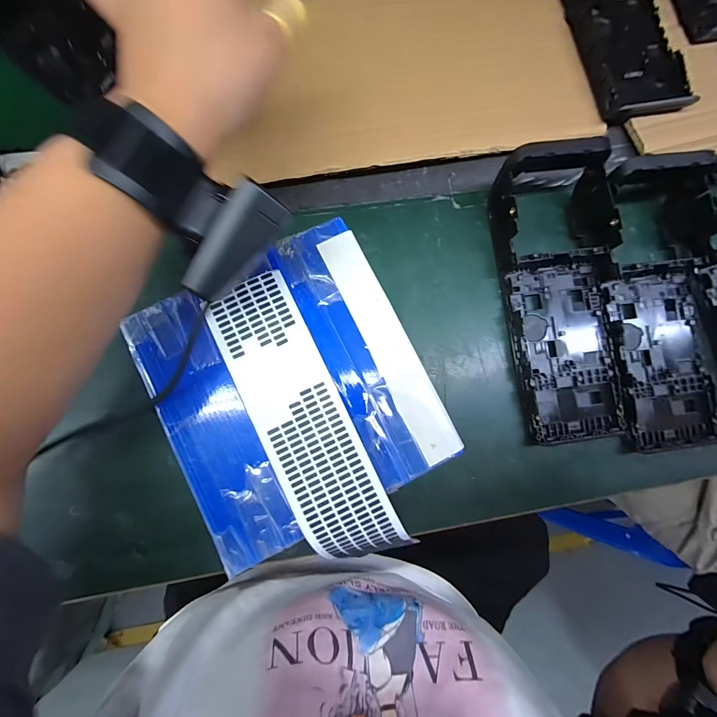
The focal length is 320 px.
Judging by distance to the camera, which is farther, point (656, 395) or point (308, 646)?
point (656, 395)

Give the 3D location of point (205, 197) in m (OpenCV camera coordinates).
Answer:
(-0.080, -0.084, 0.166)

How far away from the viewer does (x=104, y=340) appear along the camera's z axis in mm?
176

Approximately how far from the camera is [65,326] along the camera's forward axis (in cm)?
15.7

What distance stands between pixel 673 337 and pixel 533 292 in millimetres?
122

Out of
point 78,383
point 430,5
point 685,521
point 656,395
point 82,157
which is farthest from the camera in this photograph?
point 685,521

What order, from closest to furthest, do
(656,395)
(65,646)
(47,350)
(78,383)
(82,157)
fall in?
(82,157) → (47,350) → (78,383) → (656,395) → (65,646)

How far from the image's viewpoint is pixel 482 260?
266mm

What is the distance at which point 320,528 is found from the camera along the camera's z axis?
229 mm

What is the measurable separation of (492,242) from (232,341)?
8.80 inches

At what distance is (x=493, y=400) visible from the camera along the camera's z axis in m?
0.256

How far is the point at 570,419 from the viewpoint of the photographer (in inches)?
9.91

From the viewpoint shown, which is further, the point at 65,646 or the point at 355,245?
the point at 65,646

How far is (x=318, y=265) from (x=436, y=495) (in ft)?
0.659

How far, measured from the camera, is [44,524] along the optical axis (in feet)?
0.725

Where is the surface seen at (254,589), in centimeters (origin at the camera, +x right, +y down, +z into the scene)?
(-8.7, 19.2, 26.6)

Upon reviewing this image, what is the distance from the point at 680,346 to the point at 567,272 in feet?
0.363

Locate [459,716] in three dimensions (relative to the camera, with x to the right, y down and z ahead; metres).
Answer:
(0.058, 0.205, 0.183)

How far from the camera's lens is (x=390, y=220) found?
0.868ft

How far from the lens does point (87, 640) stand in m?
0.605

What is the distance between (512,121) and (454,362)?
23.5 cm

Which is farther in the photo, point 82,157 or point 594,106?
point 594,106
